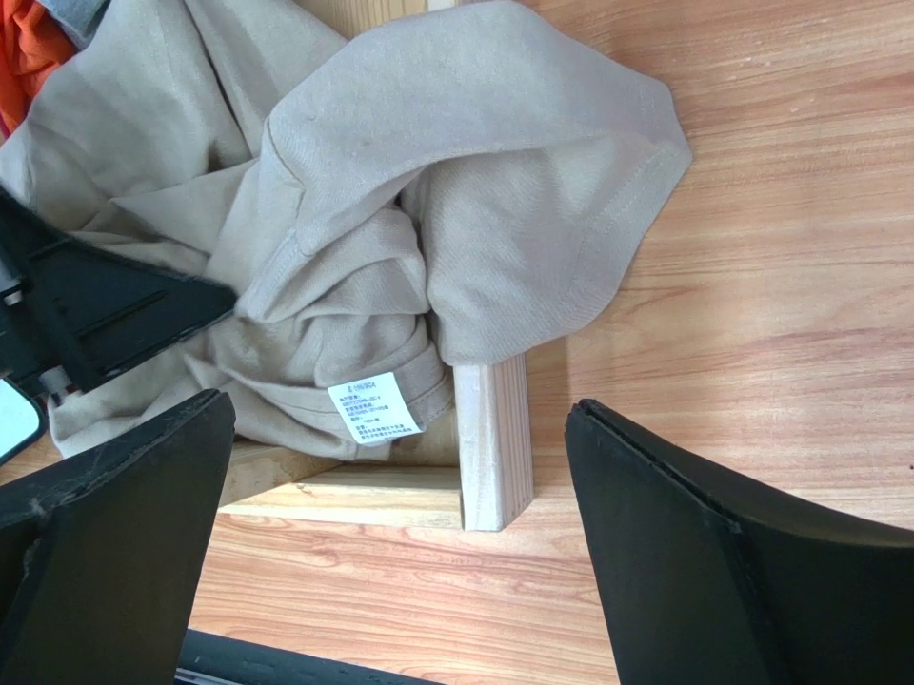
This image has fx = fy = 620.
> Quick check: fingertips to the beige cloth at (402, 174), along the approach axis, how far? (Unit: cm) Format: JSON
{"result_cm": 10.1}
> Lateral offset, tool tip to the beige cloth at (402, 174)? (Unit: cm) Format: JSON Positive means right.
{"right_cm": 0.2}
